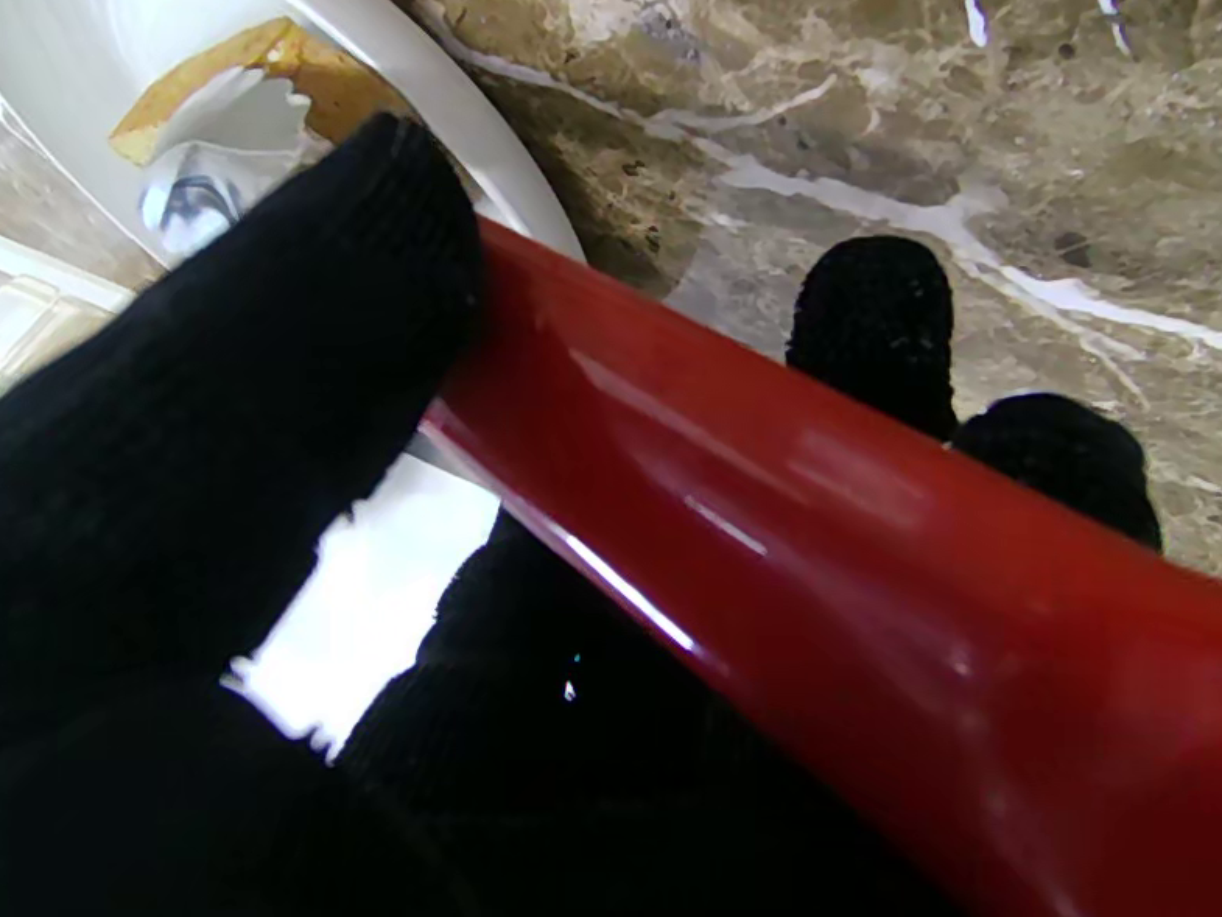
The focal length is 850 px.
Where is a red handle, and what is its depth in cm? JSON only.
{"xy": [1154, 757], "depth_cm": 6.4}
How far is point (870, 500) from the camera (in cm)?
7.9
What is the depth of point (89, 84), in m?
0.30
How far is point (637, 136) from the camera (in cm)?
21.9
